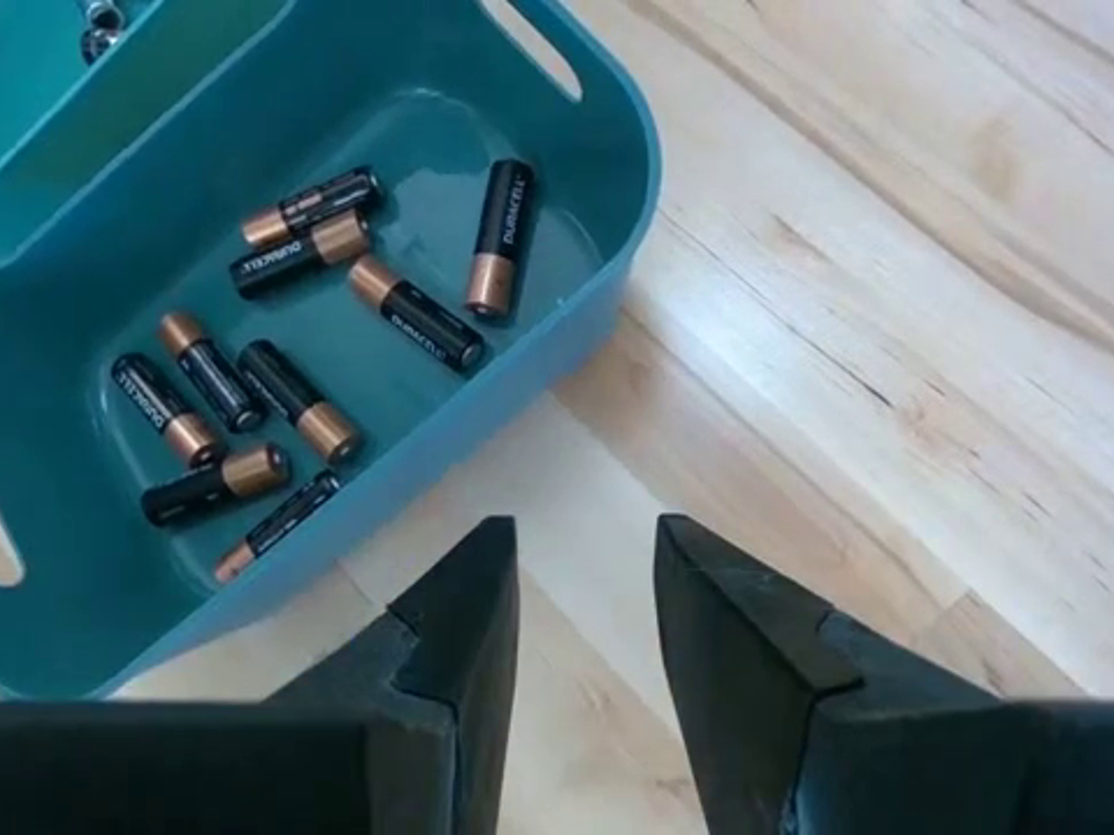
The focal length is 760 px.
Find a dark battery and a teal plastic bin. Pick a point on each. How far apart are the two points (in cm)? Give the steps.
Dark battery: at (351, 193), depth ≈ 25.3 cm
Teal plastic bin: at (393, 84), depth ≈ 26.1 cm
Offset in the image plane ≈ 4.2 cm
Depth offset = 26.1 - 25.3 = 0.8 cm
Straight-line distance = sqrt(offset in the image plane^2 + depth offset^2) = sqrt(4.2^2 + 0.8^2) = 4.3 cm
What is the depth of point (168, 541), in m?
0.253
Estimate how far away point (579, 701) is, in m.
0.220
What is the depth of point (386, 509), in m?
0.216
